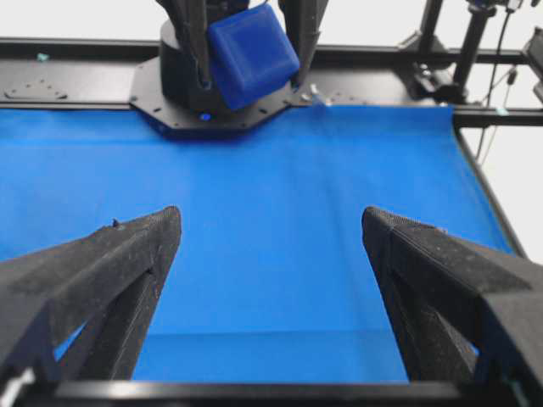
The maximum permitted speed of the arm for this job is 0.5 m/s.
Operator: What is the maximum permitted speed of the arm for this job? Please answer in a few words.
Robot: 0.5 m/s
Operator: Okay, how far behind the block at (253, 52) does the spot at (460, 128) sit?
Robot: Approximately 13.2 in.
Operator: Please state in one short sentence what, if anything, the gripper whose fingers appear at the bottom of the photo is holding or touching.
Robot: The gripper at the bottom of the photo is not holding or touching any object.
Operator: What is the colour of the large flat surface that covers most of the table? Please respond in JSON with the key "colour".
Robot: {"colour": "blue"}
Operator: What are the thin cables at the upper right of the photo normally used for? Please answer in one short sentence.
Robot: Cables of this kind are normally used to carry electrical power or signals.
